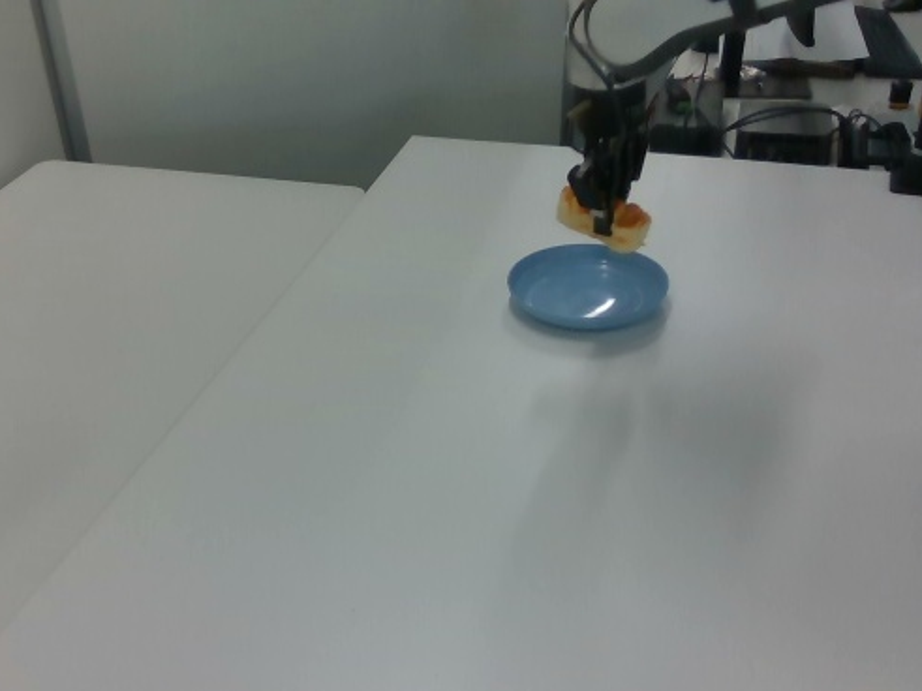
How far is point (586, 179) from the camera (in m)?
1.246
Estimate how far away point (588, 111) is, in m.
1.227
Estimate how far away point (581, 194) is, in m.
1.277
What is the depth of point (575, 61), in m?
1.197
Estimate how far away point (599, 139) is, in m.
1.238
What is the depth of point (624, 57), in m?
1.053
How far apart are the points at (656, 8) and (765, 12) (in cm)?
9.4
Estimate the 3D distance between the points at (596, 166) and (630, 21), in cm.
25.2
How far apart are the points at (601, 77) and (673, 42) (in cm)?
16.6
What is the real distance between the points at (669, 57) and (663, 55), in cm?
0.6
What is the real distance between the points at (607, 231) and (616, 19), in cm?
32.6
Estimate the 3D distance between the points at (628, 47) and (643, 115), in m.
0.203
